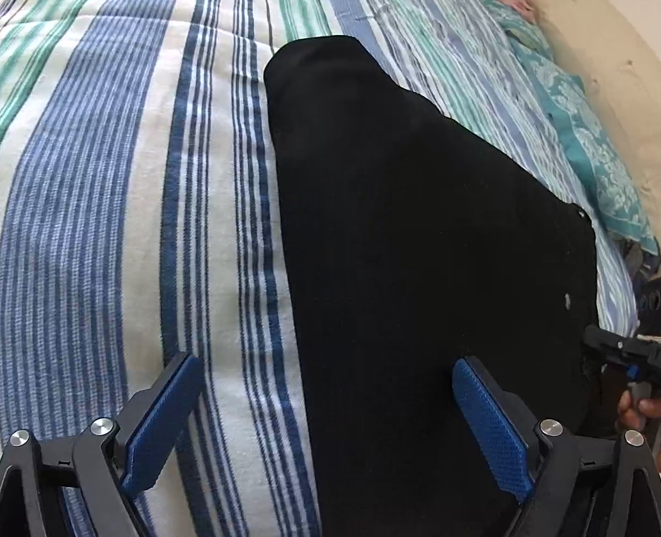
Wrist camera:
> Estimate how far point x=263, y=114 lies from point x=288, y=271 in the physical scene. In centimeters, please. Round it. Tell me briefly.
Estimated: 9 cm.
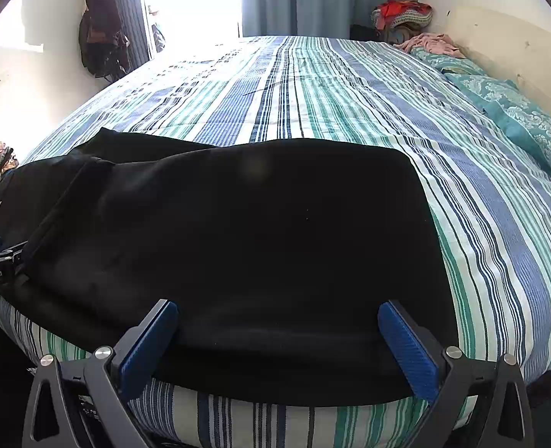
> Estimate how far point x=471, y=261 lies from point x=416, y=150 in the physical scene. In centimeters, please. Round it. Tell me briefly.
Estimated: 16 cm.
